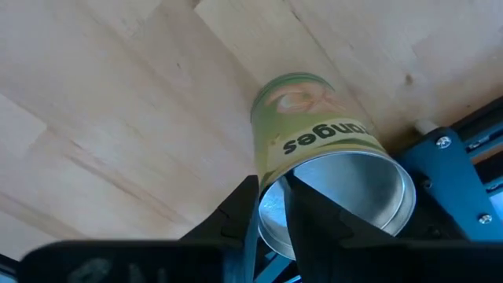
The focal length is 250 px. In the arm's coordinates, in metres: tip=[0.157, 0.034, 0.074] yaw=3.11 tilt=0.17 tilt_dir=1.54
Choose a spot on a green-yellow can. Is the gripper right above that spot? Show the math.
Green-yellow can: pixel (315, 134)
Where the gripper would land: (275, 182)
Offset right in the image ≈ 0.015 m
Offset up in the image ≈ 0.019 m
Image right, in the arm's axes = (cos(yaw), sin(yaw)) = (cos(3.11), sin(3.11)) = (-1.000, 0.032)
Image up, in the arm's axes = (-sin(yaw), cos(yaw)) = (-0.032, -1.000)
Move = offset right × image right + offset up × image up = 0.015 × (-1.000, 0.032) + 0.019 × (-0.032, -1.000) = (-0.016, -0.019) m
New position = tip + move = (0.157, 0.034) + (-0.016, -0.019) = (0.141, 0.015) m
Length of the move = √((-0.016)² + (-0.019)²) = 0.025 m
Lined up (within 0.02 m)? 0.025 ≥ 0.02, so no
